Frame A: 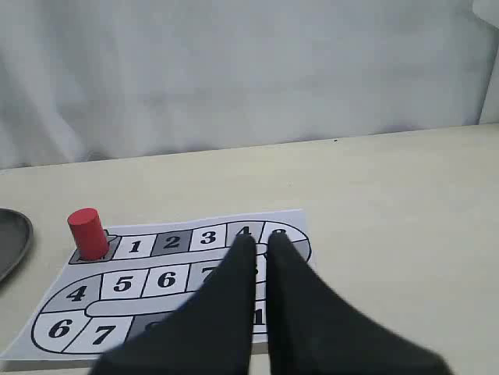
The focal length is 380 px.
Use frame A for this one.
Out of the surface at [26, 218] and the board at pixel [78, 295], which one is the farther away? the surface at [26, 218]
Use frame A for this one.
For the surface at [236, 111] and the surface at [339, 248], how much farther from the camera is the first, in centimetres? 24.7 cm
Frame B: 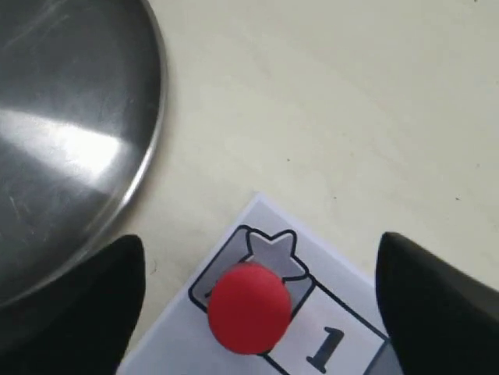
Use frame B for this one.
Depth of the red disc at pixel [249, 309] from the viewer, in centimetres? 15.3 cm
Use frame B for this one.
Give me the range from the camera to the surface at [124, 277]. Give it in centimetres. 9.2 cm
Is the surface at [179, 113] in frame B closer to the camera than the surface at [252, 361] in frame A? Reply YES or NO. YES
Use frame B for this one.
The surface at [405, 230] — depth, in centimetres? 22.2 cm
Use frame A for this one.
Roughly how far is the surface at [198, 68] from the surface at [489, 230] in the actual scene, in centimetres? 48.4 cm
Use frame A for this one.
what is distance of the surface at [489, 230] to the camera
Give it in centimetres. 45.3 cm
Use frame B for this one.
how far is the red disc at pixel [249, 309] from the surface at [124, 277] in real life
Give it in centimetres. 7.5 cm
